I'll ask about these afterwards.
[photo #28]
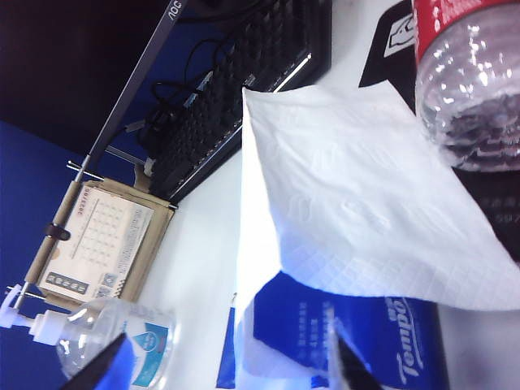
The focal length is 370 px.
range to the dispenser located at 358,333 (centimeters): 15.0
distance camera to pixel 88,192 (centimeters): 57.3
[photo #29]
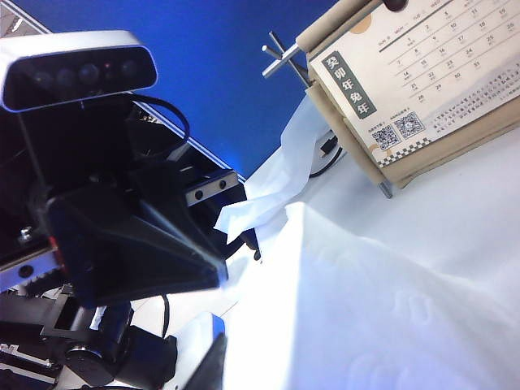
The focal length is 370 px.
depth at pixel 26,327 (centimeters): 38.3
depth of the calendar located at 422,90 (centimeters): 28.8
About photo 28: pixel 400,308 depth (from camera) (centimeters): 15.9
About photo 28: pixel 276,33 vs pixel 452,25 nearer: pixel 452,25
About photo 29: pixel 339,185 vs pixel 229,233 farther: pixel 229,233
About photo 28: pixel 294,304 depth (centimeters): 15.9
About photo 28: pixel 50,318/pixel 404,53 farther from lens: pixel 50,318
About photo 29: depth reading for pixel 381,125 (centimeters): 31.5
